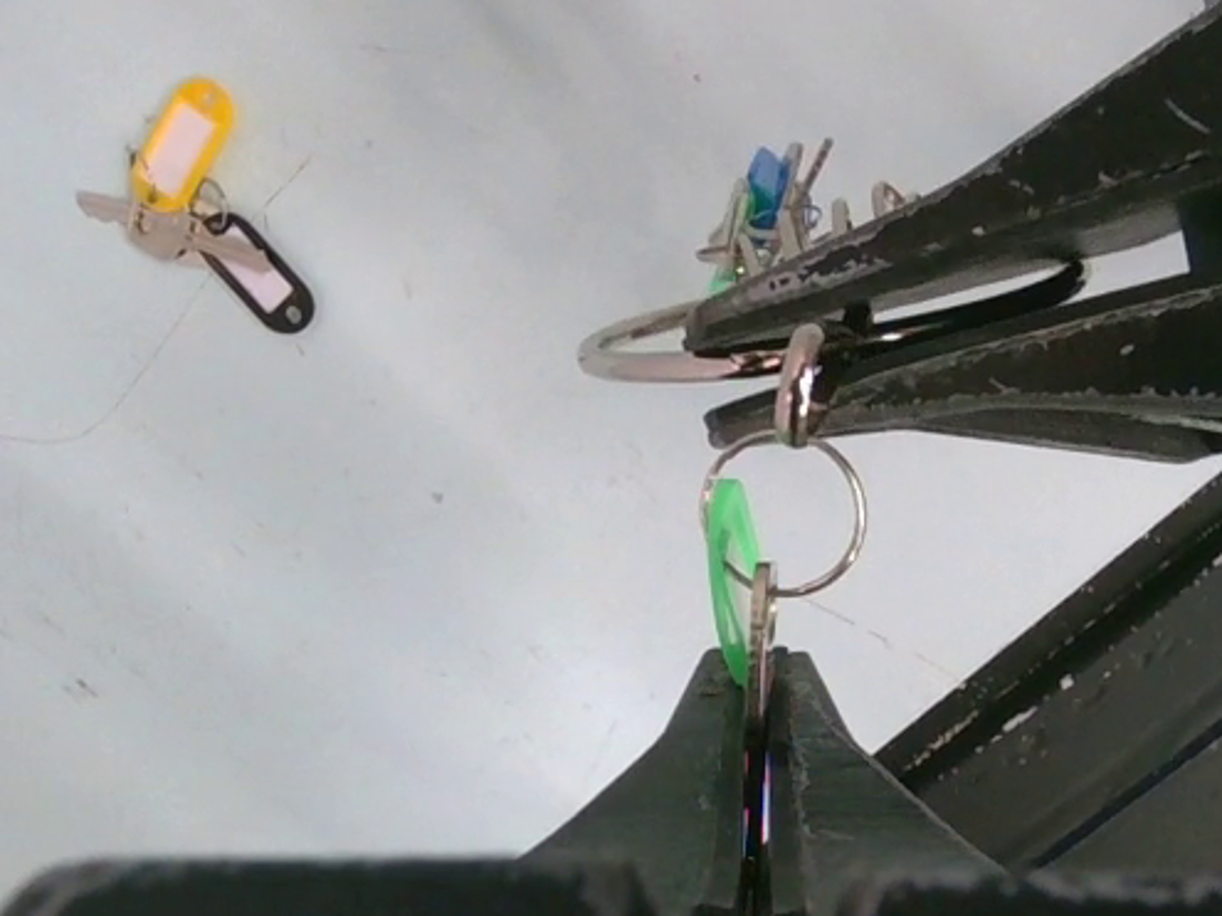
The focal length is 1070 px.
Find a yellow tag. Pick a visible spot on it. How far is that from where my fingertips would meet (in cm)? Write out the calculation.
Where the fingertips would meet: pixel (761, 676), depth ~ 14.9 cm
Yellow tag: pixel (193, 124), depth ~ 36.6 cm
Ahead = object depth - fingertip depth = 36.6 - 14.9 = 21.7 cm
Right of the fingertips ~ -20.0 cm
Down from the fingertips ~ -16.3 cm
Straight-line distance = sqrt(ahead**2 + right**2 + down**2) = sqrt(21.7**2 + (-20.0)**2 + (-16.3)**2) = 33.7 cm
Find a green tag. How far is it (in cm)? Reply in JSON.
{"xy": [731, 539], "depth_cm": 12.6}
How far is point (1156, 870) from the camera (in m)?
0.446
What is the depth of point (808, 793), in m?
0.092
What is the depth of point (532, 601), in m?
0.421
